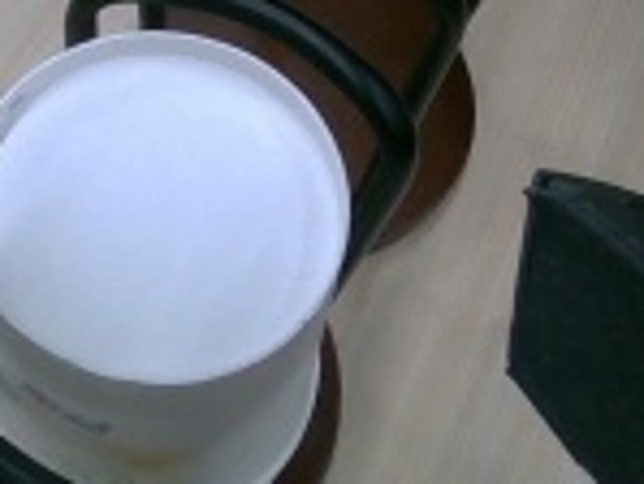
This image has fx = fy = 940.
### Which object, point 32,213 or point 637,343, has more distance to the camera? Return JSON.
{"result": "point 32,213"}

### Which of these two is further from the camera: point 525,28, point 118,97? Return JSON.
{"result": "point 525,28"}

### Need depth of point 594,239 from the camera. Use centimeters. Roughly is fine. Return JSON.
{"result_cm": 9}

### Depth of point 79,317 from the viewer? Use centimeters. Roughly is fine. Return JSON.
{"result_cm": 13}

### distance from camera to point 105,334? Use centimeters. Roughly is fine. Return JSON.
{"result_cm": 13}

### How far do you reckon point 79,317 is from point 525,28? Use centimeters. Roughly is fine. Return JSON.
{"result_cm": 23}

